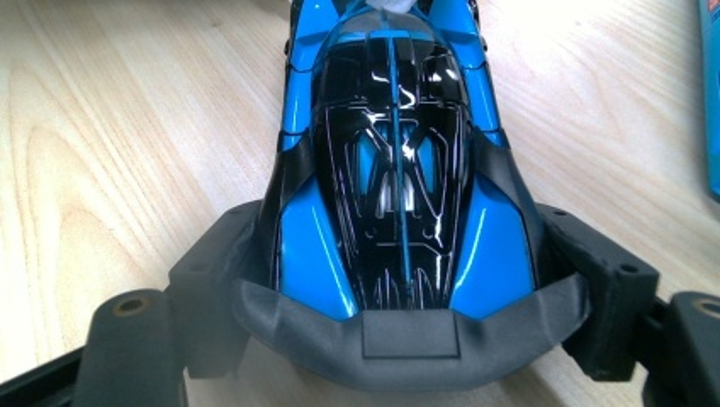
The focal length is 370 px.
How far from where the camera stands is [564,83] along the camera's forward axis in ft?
0.470

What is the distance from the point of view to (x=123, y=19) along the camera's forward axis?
16.9 centimetres

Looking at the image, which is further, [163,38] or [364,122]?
[163,38]

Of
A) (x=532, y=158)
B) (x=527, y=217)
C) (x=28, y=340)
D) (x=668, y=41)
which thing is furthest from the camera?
(x=668, y=41)

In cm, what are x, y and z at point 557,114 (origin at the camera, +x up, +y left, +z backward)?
(3.3, -7.3, -13.5)

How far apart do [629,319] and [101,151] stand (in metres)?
0.156

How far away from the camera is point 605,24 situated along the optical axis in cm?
16.2

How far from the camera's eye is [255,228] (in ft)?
0.256

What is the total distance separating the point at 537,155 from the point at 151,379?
124mm

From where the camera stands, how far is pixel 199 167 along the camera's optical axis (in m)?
0.125

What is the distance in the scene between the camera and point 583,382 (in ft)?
0.294

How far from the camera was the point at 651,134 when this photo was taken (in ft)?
0.426

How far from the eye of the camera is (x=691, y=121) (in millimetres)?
133

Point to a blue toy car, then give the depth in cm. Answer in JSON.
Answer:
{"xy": [391, 170], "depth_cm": 8.1}

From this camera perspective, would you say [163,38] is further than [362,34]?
Yes

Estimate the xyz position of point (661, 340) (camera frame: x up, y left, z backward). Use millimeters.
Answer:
(-22, -48, -58)

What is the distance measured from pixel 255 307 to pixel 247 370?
44 mm

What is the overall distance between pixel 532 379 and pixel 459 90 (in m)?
0.073
